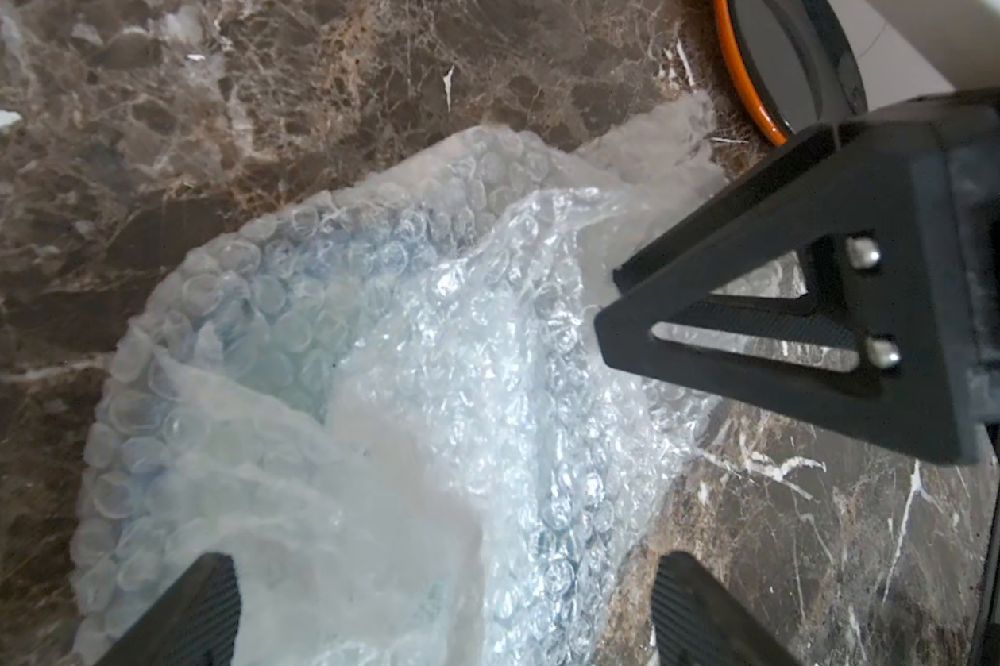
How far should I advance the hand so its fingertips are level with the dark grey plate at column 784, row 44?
310 millimeters
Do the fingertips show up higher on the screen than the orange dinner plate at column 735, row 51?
no
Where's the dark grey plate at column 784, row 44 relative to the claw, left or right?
right
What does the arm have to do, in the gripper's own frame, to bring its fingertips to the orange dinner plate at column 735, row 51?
164 millimeters right, 60 millimeters up, 258 millimeters forward
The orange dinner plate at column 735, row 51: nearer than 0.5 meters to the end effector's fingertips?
yes
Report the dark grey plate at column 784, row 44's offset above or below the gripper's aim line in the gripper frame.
60 millimeters up
